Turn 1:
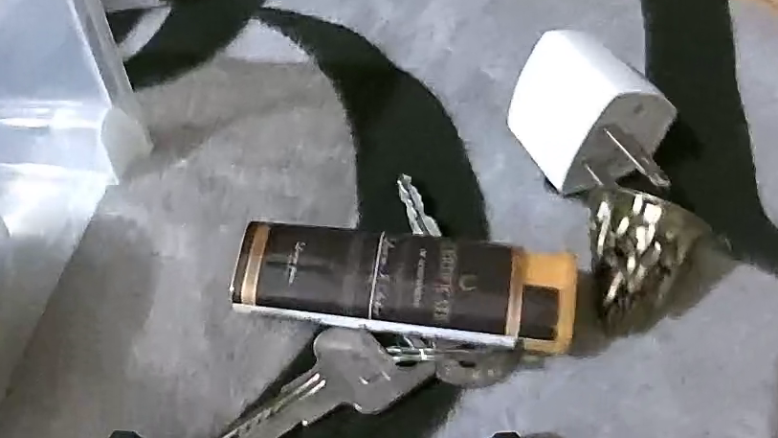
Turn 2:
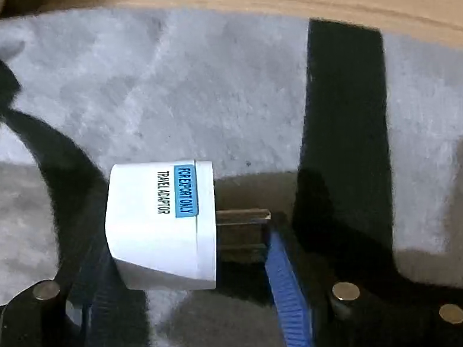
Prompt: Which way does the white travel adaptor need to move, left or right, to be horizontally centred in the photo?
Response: right

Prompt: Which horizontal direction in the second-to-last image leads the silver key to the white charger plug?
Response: right

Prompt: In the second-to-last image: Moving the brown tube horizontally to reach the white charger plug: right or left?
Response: right

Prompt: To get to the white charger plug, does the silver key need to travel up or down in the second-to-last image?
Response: up

